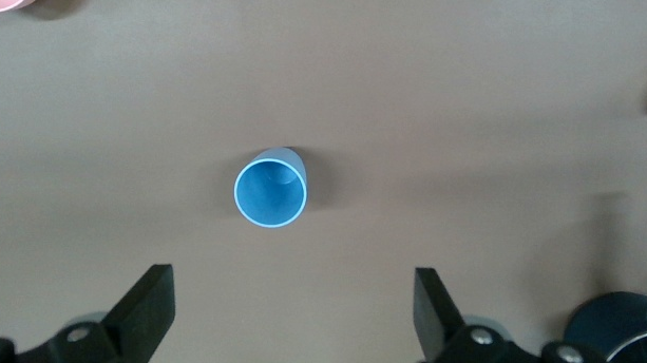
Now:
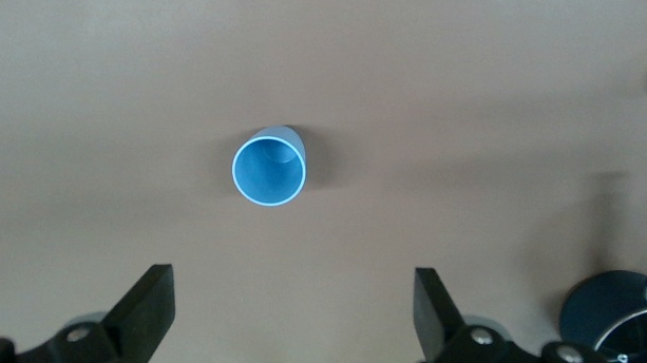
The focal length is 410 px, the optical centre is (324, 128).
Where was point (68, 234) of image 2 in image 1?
[70, 255]
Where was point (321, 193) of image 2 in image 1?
[322, 214]
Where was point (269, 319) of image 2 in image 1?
[270, 341]
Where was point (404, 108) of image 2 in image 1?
[404, 129]
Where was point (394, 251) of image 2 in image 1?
[395, 272]
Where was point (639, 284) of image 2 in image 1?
[641, 306]
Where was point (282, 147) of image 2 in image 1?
[283, 168]
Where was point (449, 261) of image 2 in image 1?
[450, 282]
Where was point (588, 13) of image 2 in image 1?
[582, 36]
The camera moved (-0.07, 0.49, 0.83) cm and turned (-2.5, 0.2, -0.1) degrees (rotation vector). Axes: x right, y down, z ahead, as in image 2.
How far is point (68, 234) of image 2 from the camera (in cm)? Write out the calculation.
Same point in image 1: (70, 255)
Lens distortion: small
Without the rotation = (70, 255) rotated by (2.5, -0.2, 0.1) degrees = (71, 235)
Shift in x = 71 - 68 = 3 px, too small to triangulate
Estimated depth ≈ 57.6 cm
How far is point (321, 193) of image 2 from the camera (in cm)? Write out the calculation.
Same point in image 1: (322, 214)
Lens distortion: small
Without the rotation = (322, 214) rotated by (2.5, -0.2, 0.1) degrees = (320, 195)
Shift in y = 195 - 193 = 2 px, too small to triangulate
Estimated depth ≈ 55.2 cm
